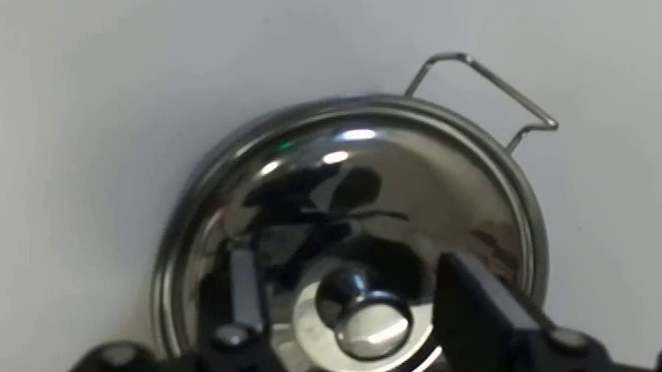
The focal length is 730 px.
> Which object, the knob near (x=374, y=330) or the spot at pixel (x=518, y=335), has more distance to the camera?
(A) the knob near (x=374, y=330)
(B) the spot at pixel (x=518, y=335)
A
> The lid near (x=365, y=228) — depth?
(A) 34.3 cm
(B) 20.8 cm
B
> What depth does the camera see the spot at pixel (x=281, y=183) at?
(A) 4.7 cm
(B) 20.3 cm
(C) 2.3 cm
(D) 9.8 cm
B
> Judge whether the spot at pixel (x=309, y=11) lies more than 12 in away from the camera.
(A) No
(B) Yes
A
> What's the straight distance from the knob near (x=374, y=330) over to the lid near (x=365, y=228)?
2.8 cm
